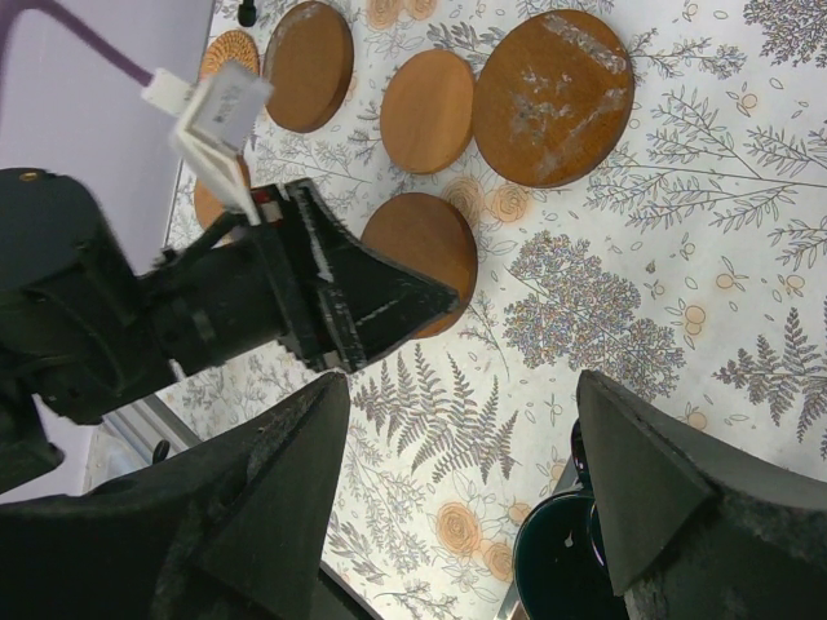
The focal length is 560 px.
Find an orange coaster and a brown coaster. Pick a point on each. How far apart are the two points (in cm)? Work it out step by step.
Orange coaster: pixel (430, 89), depth ≈ 40.7 cm
Brown coaster: pixel (557, 78), depth ≈ 34.6 cm
Difference across the image ≈ 8.4 cm
Depth difference = 40.7 - 34.6 = 6.1 cm
Straight-line distance = √(difference across the image² + depth difference²) = √(8.4² + 6.1²) = 10.4 cm
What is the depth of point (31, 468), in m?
0.239
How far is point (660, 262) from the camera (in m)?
0.324
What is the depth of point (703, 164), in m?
0.310
